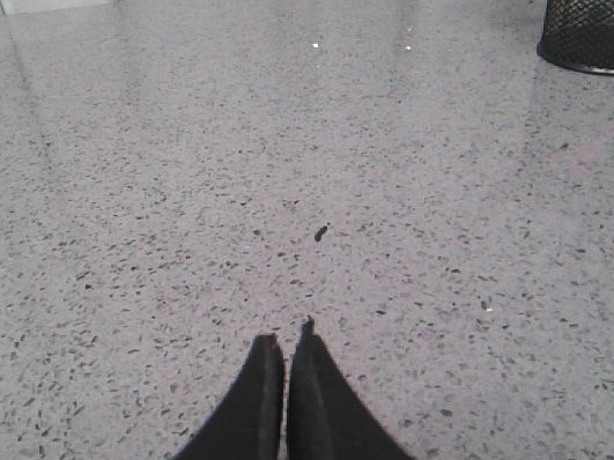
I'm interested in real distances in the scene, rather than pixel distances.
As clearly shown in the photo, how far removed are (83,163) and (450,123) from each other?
0.617 feet

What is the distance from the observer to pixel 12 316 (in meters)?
0.199

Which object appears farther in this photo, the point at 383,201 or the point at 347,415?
the point at 383,201

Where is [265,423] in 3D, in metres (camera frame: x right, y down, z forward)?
(-0.006, 0.027, 0.081)

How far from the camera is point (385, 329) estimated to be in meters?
0.183

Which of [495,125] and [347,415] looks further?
[495,125]

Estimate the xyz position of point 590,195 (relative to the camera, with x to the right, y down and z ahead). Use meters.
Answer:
(0.113, -0.014, 0.234)

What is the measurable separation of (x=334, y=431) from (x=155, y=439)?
0.308 feet

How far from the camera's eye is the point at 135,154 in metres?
0.290

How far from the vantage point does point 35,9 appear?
1.724ft

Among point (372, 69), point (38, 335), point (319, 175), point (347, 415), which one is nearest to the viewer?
point (347, 415)

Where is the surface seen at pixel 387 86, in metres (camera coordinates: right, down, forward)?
(0.048, -0.085, 0.337)

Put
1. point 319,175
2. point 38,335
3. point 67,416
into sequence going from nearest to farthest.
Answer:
point 67,416 → point 38,335 → point 319,175

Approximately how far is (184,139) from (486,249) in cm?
16.7

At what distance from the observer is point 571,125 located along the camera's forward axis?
0.925 feet

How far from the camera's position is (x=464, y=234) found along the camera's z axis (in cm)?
22.0

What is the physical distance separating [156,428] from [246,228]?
94mm

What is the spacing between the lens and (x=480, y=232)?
22.0 centimetres

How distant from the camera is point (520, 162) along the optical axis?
10.18 inches

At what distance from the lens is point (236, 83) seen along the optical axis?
0.357m

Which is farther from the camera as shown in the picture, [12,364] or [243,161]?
[243,161]

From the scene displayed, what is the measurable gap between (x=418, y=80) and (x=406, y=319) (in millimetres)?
196

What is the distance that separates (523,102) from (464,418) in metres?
0.203
